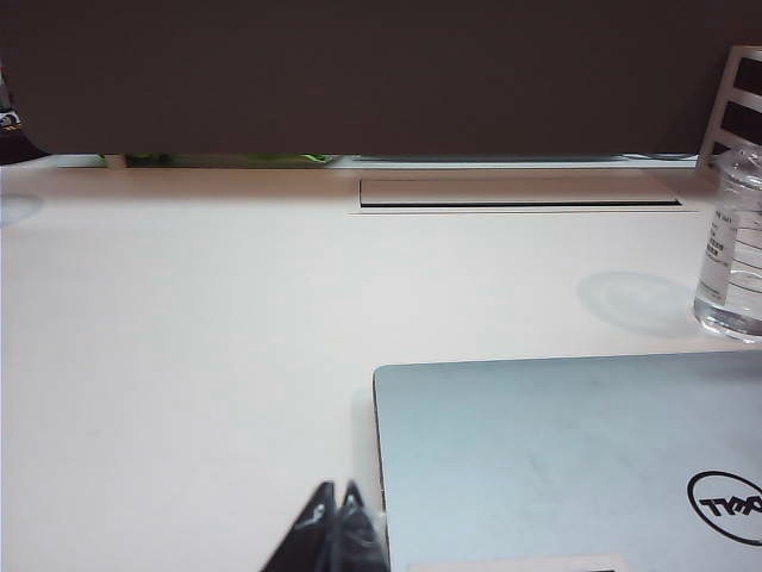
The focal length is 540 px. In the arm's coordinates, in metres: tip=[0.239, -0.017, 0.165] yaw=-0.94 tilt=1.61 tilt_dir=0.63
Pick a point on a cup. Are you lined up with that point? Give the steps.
Cup: at (732, 244)
Spot straight below the gripper: below the image
Error right in the image: about 0.239 m
Error up in the image: about 0.277 m
Image right, in the arm's axes = (cos(yaw), sin(yaw)) = (cos(-0.94), sin(-0.94)) = (0.590, -0.808)
Image up, in the arm's axes = (-sin(yaw), cos(yaw)) = (0.808, 0.590)
Move = error right * image right + error up * image up = 0.239 * (0.590, -0.808) + 0.277 * (0.808, 0.590) = (0.365, -0.030) m
New position = tip + move = (0.239, -0.017) + (0.365, -0.030) = (0.604, -0.047) m
Distance to move = sqrt(0.365^2 + (-0.030)^2) = 0.366 m
Lined up (within 0.02 m)? 0.366 >= 0.02, so no
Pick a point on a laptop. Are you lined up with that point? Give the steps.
Laptop: at (572, 458)
Spot straight below the gripper: below the image
Error right in the image: about 0.098 m
Error up in the image: about 0.136 m
Image right, in the arm's axes = (cos(yaw), sin(yaw)) = (cos(-0.94), sin(-0.94)) = (0.590, -0.808)
Image up, in the arm's axes = (-sin(yaw), cos(yaw)) = (0.808, 0.590)
Move = error right * image right + error up * image up = 0.098 * (0.590, -0.808) + 0.136 * (0.808, 0.590) = (0.168, 0.001) m
New position = tip + move = (0.239, -0.017) + (0.168, 0.001) = (0.407, -0.016) m
Distance to move = sqrt(0.168^2 + 0.001^2) = 0.168 m
Lined up (within 0.02 m)? 0.168 >= 0.02, so no
